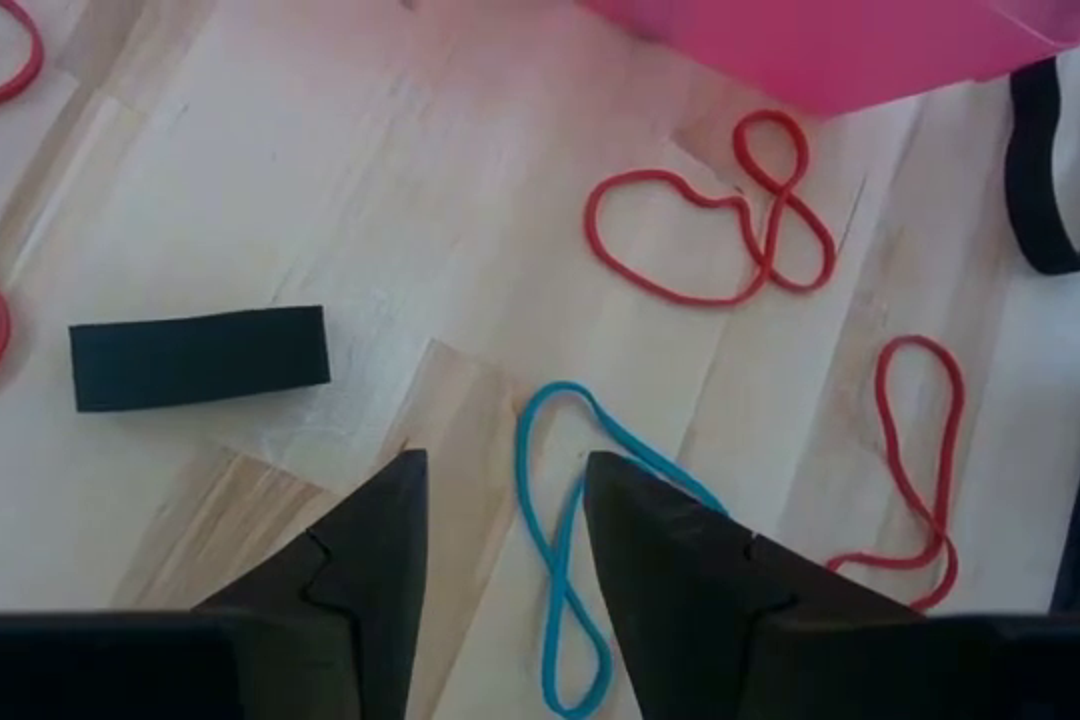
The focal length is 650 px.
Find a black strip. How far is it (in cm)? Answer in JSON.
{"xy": [159, 363], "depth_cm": 13.9}
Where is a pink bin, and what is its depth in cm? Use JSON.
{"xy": [839, 57], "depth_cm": 19.1}
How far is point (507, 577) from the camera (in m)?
0.18
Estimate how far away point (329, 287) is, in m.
0.17
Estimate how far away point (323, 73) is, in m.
0.17
